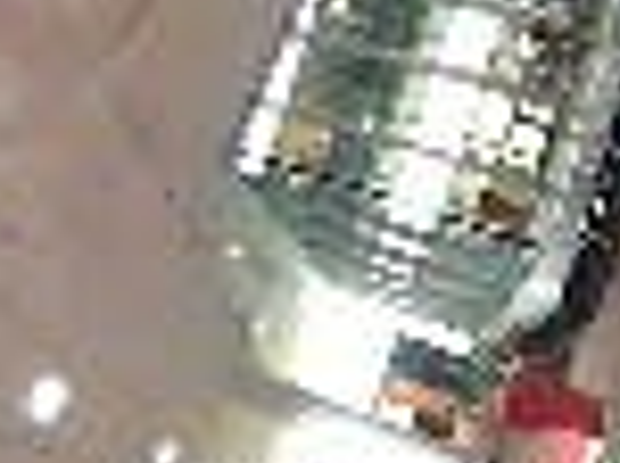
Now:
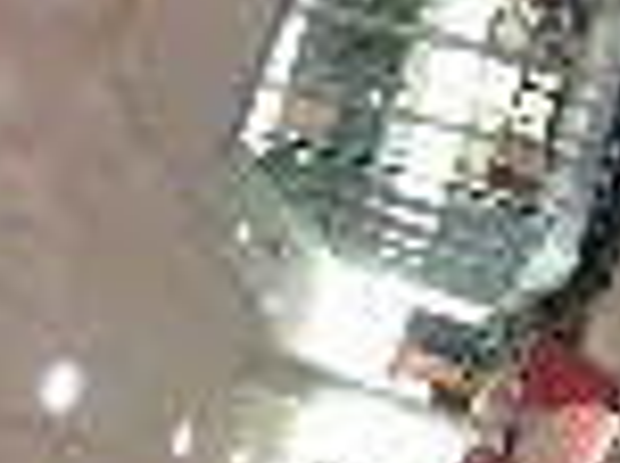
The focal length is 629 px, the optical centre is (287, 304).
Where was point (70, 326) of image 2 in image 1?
[62, 339]
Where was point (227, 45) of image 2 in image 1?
[227, 64]
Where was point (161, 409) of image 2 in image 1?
[147, 425]
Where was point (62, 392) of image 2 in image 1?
[49, 404]
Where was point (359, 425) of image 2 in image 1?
[342, 451]
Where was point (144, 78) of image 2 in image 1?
[143, 95]
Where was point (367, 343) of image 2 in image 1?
[352, 370]
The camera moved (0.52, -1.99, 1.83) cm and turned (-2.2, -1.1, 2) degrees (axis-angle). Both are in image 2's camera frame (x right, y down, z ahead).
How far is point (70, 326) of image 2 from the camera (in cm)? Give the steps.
In image 1: (62, 339)
Lens distortion: too large to triangulate
Depth by eye ≈ 324.6 cm
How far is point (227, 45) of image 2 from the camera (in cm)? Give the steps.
In image 1: (227, 64)
Lens distortion: too large to triangulate
Depth by eye ≈ 367.7 cm
